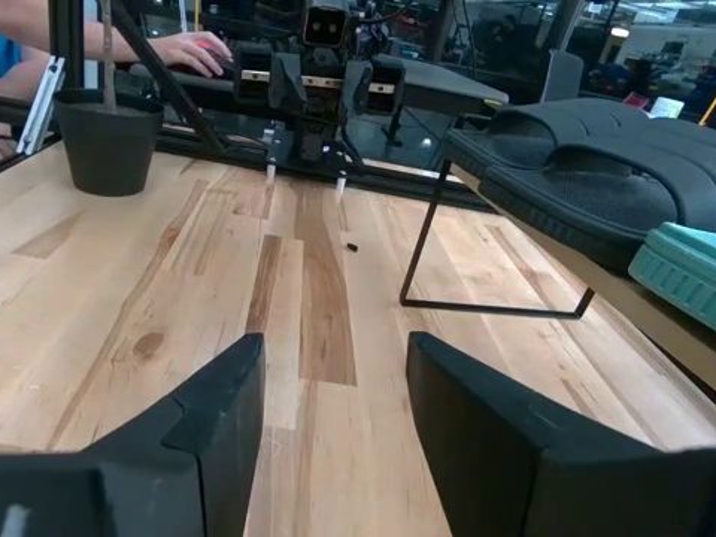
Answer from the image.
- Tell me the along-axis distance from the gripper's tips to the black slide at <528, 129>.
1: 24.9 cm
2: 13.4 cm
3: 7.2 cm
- 1
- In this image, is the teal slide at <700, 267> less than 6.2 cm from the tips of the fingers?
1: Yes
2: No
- 2
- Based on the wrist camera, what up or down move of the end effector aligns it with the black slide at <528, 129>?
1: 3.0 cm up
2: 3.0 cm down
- 1
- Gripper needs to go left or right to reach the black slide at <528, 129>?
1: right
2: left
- 1
